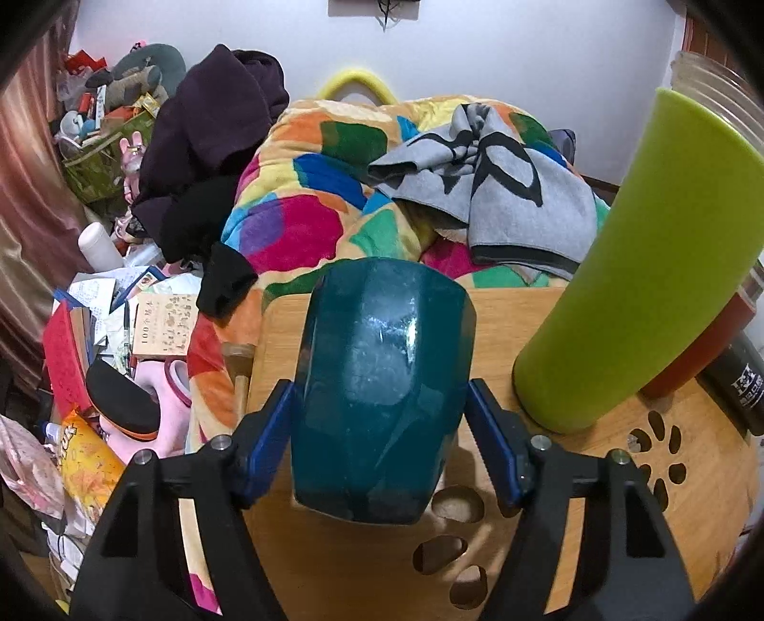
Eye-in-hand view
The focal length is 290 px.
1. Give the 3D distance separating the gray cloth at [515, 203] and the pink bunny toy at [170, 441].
roughly 54.2 cm
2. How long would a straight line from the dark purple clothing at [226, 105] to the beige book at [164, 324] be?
approx 49.4 cm
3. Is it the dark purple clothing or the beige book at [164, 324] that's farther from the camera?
The dark purple clothing.
